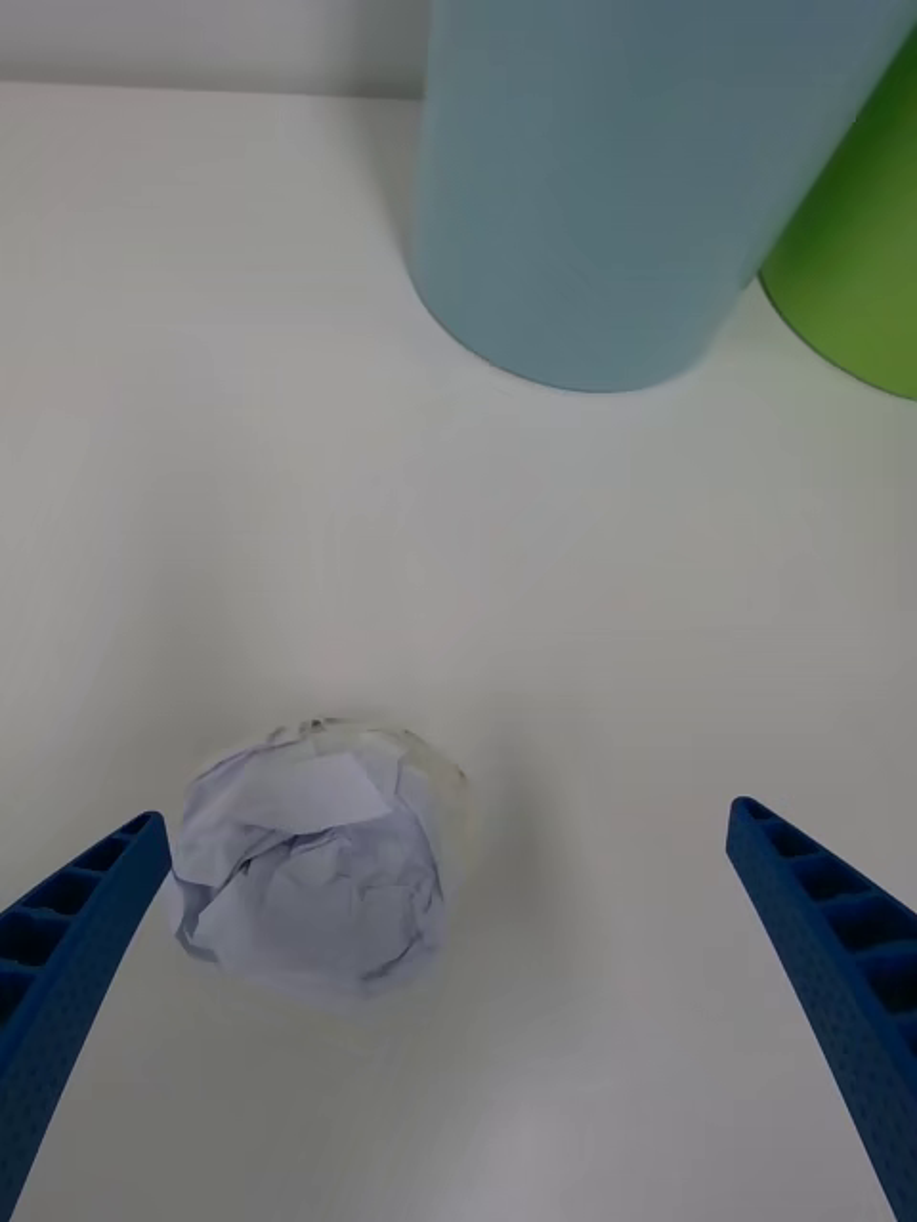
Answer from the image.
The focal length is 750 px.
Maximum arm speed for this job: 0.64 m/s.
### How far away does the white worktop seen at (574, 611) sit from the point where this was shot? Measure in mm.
about 270 millimeters

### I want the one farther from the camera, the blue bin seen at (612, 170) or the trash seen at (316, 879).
the blue bin

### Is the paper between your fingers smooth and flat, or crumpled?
The paper is crumpled into a ball.

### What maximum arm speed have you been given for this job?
My maximum arm speed for this job is 0.64 m/s.

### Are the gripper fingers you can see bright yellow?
No, the gripper fingers are dark blue.

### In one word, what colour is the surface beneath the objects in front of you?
White

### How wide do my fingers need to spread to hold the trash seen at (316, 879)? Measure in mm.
about 64 millimeters

